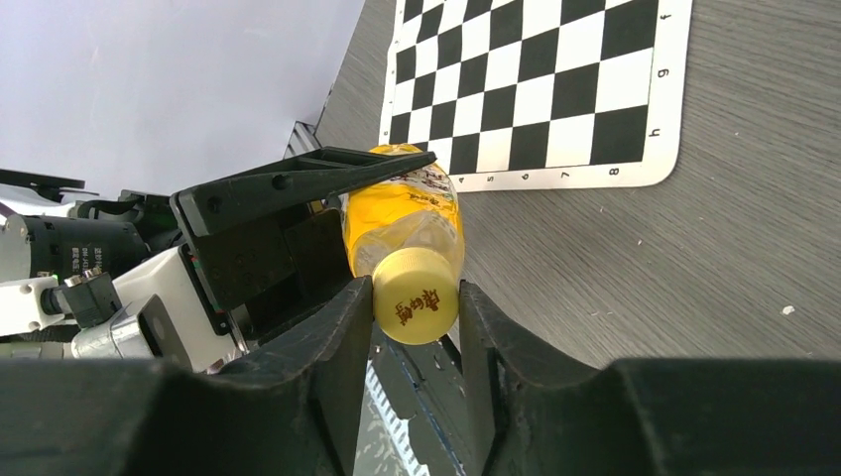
Does the width of the yellow bottle exceed 2 cm? Reply YES or NO.
Answer: YES
So how far is the yellow cap at pixel (x=416, y=283) from the yellow bottle at pixel (x=404, y=232)?
Answer: About 4.0 cm apart.
The yellow cap vs the yellow bottle, which is nearer the lens?
Answer: The yellow cap sits closer.
